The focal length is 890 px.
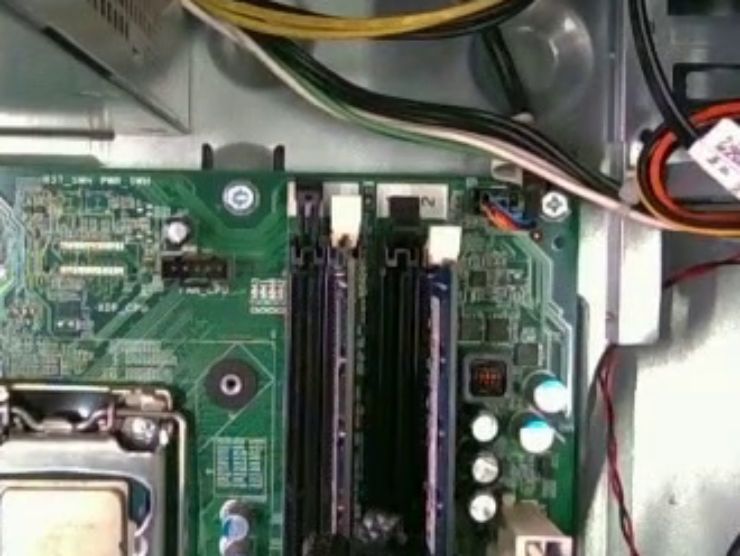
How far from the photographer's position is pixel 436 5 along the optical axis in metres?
0.214

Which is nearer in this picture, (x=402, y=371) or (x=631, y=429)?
(x=402, y=371)

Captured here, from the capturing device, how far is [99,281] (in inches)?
7.97

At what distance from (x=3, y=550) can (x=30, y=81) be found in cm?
12.2

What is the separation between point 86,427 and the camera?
0.660 ft

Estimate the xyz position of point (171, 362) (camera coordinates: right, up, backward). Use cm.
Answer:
(-4.6, -1.9, -20.5)

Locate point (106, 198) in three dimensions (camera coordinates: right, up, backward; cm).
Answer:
(-6.1, 1.8, -20.2)

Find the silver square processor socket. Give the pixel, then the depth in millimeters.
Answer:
(68, 543), 200 millimeters

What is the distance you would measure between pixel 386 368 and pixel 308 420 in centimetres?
2.1

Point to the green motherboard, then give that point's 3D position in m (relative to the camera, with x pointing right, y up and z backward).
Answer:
(95, 270), at (-0.064, 0.002, -0.202)

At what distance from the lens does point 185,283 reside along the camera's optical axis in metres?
0.203

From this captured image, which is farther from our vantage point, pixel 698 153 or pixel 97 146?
pixel 97 146

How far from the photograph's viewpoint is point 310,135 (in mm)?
213

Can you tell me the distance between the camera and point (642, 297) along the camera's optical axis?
0.220m

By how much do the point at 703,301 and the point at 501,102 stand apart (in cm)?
7.2

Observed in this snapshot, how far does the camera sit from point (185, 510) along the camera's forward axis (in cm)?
20.5

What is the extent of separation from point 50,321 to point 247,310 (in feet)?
0.151

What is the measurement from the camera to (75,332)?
0.202m
